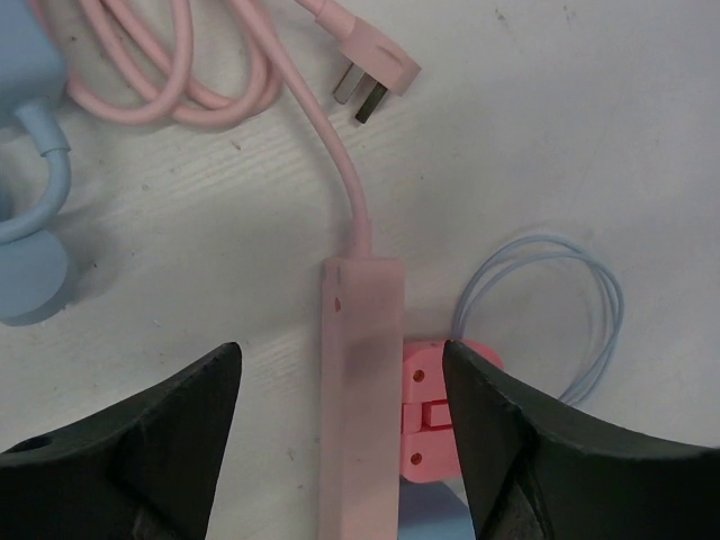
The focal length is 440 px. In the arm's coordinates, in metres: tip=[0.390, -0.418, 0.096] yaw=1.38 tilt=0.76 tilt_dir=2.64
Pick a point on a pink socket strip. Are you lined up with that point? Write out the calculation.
Pink socket strip: at (360, 384)
Where the gripper would land if lowered vertically: (306, 303)
Error right in the picture ≈ 0.014 m
Error up in the picture ≈ -0.026 m
Picture right, in the arm's axes = (cos(yaw), sin(yaw)) = (cos(1.38), sin(1.38)) = (0.190, 0.982)
Picture up, in the arm's axes = (-sin(yaw), cos(yaw)) = (-0.982, 0.190)
Move = error right × picture right + error up × picture up = 0.014 × (0.190, 0.982) + (-0.026) × (-0.982, 0.190) = (0.028, 0.009) m
Target = tip + move = (0.390, -0.418) + (0.028, 0.009) = (0.418, -0.409) m
Distance to move = √(0.028² + 0.009²) = 0.029 m
Lined up (within 0.02 m)? 0.029 ≥ 0.02, so no
